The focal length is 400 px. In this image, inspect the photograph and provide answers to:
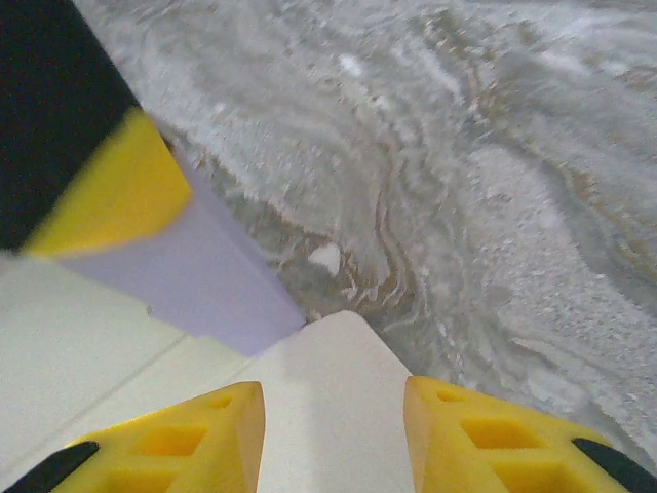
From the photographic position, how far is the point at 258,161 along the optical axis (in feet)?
0.963

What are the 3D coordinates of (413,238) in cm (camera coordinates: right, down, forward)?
(4.9, -0.5, 23.5)

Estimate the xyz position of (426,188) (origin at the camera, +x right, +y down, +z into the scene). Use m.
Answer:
(0.061, -0.037, 0.251)

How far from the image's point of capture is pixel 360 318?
0.217 m

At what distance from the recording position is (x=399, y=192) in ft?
0.832

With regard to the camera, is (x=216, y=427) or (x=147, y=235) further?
(x=147, y=235)

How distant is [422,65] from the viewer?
0.310m

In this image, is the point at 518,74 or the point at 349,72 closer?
the point at 518,74

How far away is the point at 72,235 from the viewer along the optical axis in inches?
3.07

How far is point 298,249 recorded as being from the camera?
0.248 m

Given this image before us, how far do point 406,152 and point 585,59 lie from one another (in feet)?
0.478

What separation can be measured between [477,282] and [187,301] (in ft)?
0.485

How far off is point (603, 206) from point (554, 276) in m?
0.053

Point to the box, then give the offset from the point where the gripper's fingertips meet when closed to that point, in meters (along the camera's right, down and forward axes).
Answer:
(92, 338), offset (-0.147, 0.021, 0.152)

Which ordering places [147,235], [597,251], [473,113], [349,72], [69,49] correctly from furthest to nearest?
[349,72]
[473,113]
[597,251]
[147,235]
[69,49]

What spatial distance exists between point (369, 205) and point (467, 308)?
0.087 metres

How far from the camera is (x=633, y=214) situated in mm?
215

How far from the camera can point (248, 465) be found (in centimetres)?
8.0
